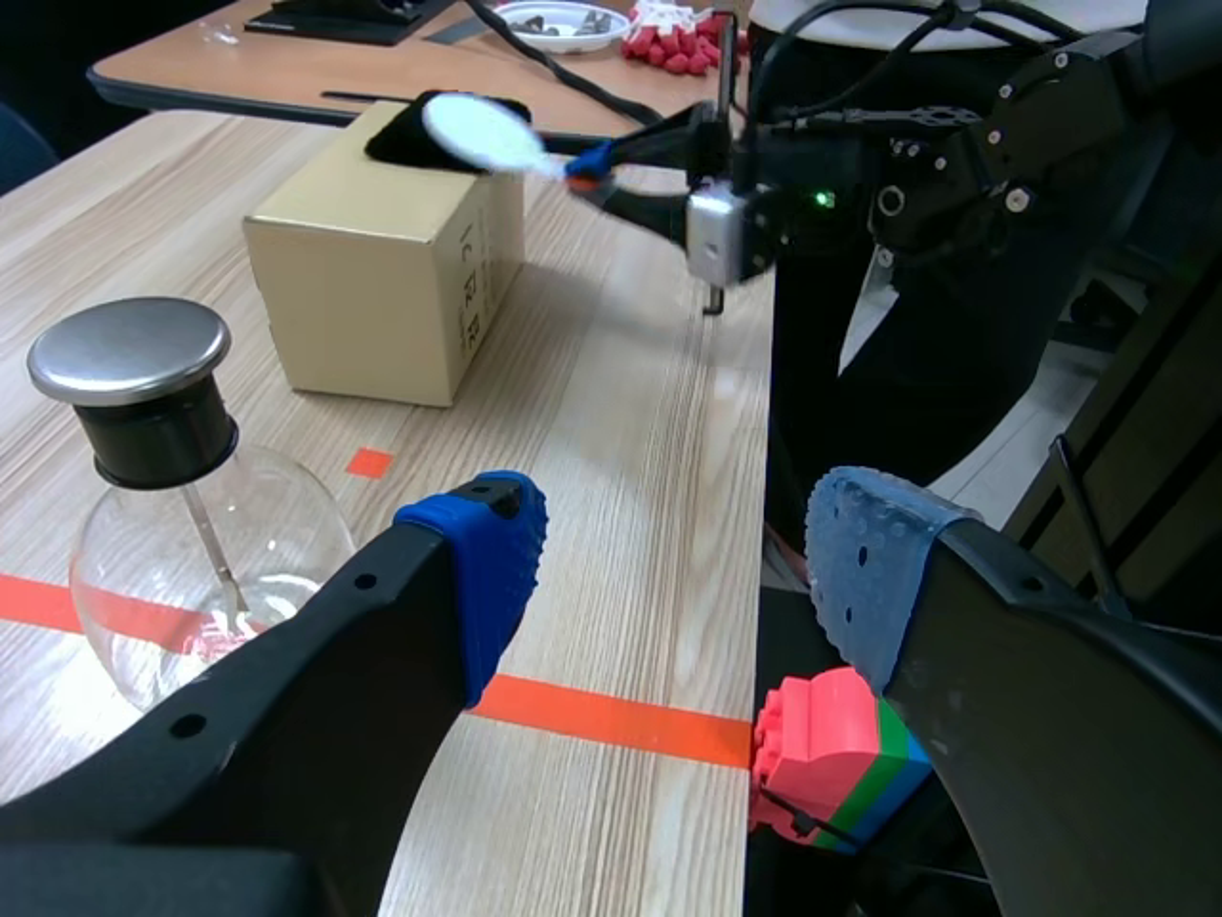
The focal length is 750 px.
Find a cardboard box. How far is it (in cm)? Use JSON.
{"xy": [375, 258], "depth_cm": 36.8}
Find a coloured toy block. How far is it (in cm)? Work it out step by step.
Location: (831, 755)
Endpoints: (760, 709), (883, 823)
Size in the image = √((883 - 760)² + (823 - 709)²) = 168 px
True size ≈ 6.0 cm
Depth = focal length × true size / size in the image = 750 × 6.0 / 168 = 26.8 cm
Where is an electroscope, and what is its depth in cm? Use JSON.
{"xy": [182, 518], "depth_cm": 23.1}
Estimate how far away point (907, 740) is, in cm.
25.0
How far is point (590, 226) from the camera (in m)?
0.594
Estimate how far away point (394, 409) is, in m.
0.425
